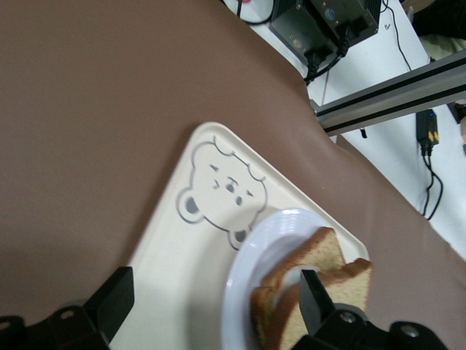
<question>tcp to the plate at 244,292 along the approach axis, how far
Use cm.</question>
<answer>Still 11.2 cm.</answer>
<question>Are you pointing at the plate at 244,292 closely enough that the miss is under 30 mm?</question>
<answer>no</answer>
